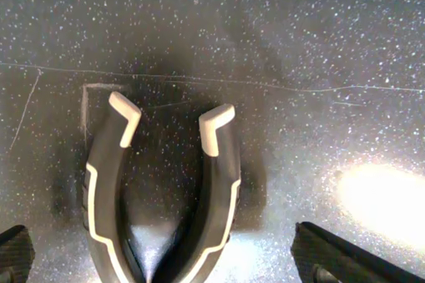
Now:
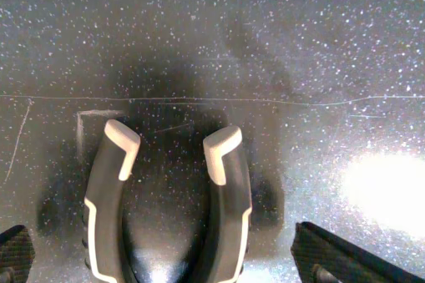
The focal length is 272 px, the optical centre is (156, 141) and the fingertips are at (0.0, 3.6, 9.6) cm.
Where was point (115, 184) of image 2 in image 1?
[116, 151]
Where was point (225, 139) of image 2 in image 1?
[220, 114]
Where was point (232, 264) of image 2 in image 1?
[220, 229]
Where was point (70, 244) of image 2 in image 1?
[69, 210]
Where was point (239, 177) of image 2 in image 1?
[230, 150]
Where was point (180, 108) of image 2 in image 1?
[179, 86]
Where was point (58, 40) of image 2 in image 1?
[70, 15]
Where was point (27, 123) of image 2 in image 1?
[35, 92]
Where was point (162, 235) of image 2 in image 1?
[156, 206]
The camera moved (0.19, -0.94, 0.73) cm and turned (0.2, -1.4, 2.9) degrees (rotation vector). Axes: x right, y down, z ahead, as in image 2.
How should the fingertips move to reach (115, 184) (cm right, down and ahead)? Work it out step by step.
In image 1: (116, 151)
Lens distortion: small
Corrected for the turn = (116, 151) rotated by (-0.2, 1.4, -2.9) degrees = (123, 154)
Disparity in y = 154 - 184 = -30 px
Pixels from centre = 154 - 141 = 13 px
Depth = (focal length × move down - pixels from centre × move ahead) / disparity = (272 × (-0.94) - 13 × 0.73) / (-30) = (-255.68 - 9.49) / (-30) = -265.17 / (-30) = 8.8 cm
Right of the camera = (x - centre x) × depth / focal length = (115 - 156) × 8.8 / 272 = -1.3 cm
Down from the camera = (y - centre y) × depth / focal length = (184 - 141) × 8.8 / 272 = 1.4 cm
Offset = (right, down, depth) - fingertips = (-1.3, 1.4, 8.8) - (0.0, 3.6, 9.6) = (-1.3, -2.2, -0.8) cm
Between the fingers? no
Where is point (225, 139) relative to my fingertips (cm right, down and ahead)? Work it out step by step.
In image 1: (220, 114)
Lens distortion: small
Corrected for the turn = (220, 114) rotated by (-0.2, 1.4, -2.9) degrees = (226, 111)
Disparity in y = 111 - 139 = -28 px
Pixels from centre = 111 - 141 = -30 px
Depth = (focal length × move down - pixels from centre × move ahead) / disparity = (272 × (-0.94) - (-30) × 0.73) / (-28) = (-255.68 - (-21.9)) / (-28) = -233.78 / (-28) = 8.3 cm
Right of the camera = (x - centre x) × depth / focal length = (225 - 156) × 8.3 / 272 = 2.1 cm
Down from the camera = (y - centre y) × depth / focal length = (139 - 141) × 8.3 / 272 = -0.1 cm
Offset = (right, down, depth) - fingertips = (2.1, -0.1, 8.3) - (0.0, 3.6, 9.6) = (2.1, -3.7, -1.3) cm
Between the fingers? no
